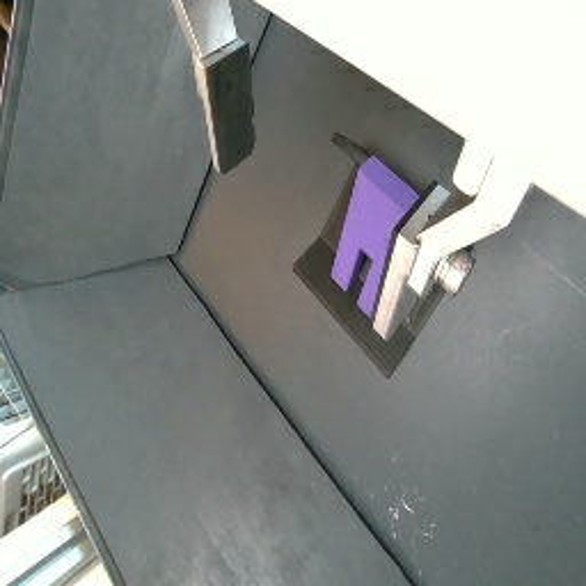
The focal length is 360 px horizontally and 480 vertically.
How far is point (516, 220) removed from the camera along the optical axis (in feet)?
0.937

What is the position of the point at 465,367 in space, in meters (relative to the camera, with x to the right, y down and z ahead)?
(0.159, 0.049, 0.314)

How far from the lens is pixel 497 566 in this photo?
31.4cm

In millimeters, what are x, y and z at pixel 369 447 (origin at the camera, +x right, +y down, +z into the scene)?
(86, 119, 366)

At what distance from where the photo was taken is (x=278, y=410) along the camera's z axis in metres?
0.407

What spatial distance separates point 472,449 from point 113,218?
1.440ft

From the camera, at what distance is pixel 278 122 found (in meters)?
0.385

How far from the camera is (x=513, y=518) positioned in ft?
1.000

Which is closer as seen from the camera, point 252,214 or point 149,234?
point 252,214

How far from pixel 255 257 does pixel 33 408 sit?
0.947ft

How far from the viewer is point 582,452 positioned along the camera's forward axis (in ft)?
0.909

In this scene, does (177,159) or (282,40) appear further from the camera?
(177,159)

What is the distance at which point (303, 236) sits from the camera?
0.383 metres

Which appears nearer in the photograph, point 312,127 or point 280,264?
point 312,127

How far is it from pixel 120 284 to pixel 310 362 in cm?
26.2

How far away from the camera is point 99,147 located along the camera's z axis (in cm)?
40.7

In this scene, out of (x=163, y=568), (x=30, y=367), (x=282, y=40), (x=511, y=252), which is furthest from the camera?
(x=30, y=367)

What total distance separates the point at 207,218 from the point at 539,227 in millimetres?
344

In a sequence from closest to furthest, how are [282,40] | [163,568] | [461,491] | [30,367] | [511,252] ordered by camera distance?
[511,252] → [461,491] → [163,568] → [282,40] → [30,367]

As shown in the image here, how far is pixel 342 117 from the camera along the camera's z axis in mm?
350

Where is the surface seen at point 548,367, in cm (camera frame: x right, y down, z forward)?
(21.0, 4.5, 28.4)

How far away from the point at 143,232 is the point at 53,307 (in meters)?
0.135

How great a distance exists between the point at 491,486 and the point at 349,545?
141 mm
